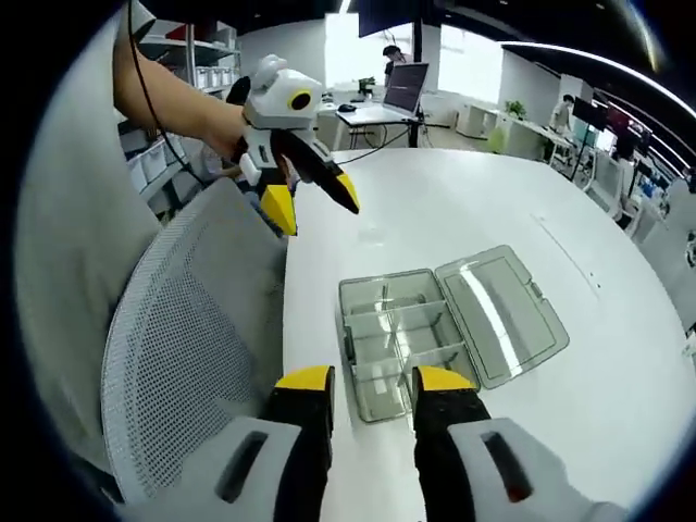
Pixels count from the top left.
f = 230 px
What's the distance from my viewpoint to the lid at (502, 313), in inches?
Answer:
Roughly 9.1 inches
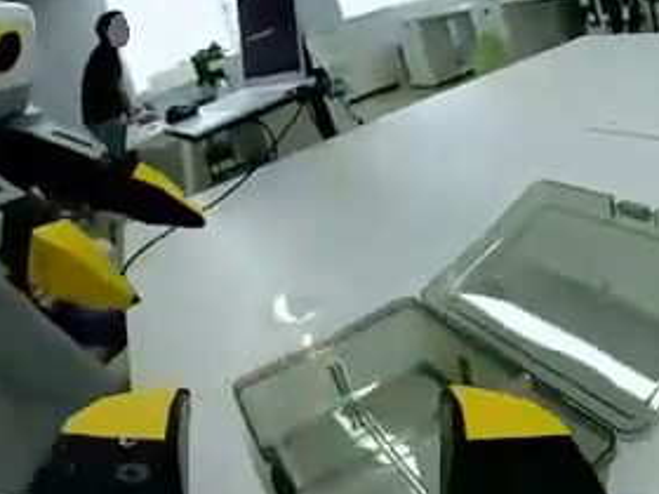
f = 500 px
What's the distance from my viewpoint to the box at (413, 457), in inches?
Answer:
Roughly 9.5 inches
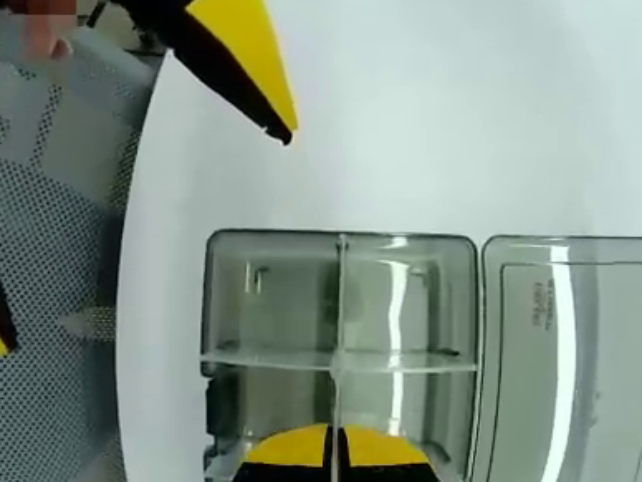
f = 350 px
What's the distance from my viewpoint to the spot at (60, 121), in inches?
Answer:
Roughly 6.8 inches
